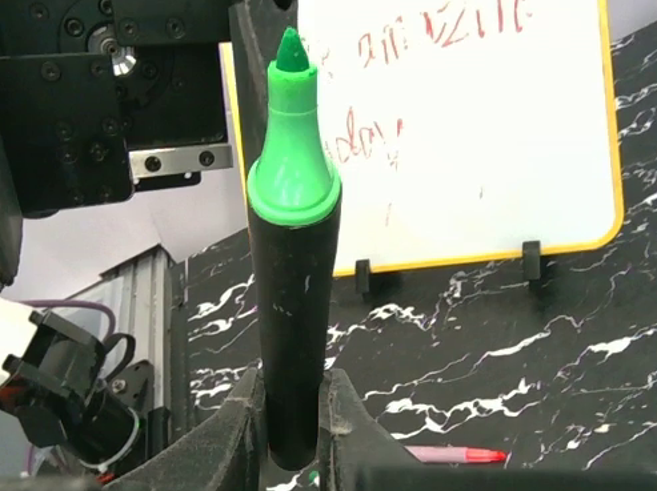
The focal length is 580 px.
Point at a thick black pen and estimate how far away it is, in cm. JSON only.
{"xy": [289, 318], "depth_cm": 11.2}
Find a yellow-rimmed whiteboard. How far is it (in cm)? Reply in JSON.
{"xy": [453, 120], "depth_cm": 47.5}
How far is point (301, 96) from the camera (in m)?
0.091
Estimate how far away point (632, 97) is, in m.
0.592
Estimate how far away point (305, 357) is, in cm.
12.1
